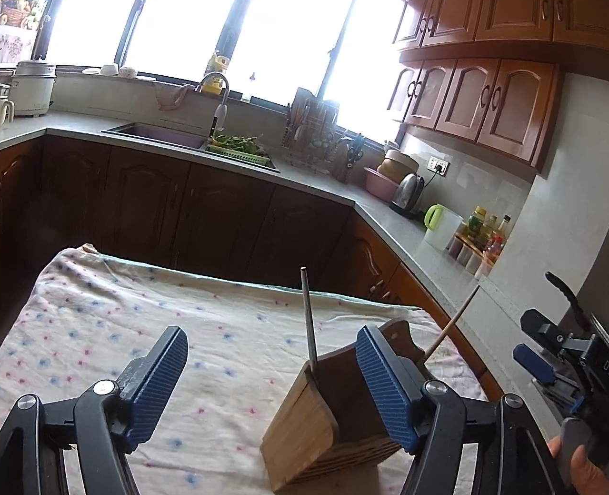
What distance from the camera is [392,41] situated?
4.787ft

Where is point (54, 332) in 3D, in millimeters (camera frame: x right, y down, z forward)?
(-302, 104, 250)

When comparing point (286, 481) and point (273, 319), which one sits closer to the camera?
point (286, 481)

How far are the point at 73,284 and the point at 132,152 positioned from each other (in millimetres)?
847

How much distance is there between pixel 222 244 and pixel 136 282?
0.866 metres

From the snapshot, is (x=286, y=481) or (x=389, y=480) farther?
(x=389, y=480)

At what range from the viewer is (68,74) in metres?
1.109

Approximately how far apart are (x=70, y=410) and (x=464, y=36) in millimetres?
1489

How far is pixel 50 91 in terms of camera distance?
3.085 ft

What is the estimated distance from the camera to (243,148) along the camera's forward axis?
4.091 ft

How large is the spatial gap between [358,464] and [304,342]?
22.4 cm

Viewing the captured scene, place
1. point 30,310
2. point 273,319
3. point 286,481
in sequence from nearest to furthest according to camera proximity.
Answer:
point 286,481 → point 30,310 → point 273,319

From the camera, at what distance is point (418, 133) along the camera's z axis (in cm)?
179.1

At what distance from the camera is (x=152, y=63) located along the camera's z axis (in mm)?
1393

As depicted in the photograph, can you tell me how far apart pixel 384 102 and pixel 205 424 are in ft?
6.317

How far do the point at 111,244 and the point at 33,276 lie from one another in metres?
0.495

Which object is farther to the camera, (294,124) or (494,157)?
(294,124)

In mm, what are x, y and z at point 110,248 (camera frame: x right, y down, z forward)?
(-880, 1, 1130)

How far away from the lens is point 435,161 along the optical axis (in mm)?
1600

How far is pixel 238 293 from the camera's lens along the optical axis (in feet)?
1.545

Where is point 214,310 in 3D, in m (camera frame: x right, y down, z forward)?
(-0.135, 0.096, 0.424)

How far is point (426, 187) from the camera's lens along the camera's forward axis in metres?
1.632

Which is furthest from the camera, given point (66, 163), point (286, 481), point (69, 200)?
point (69, 200)
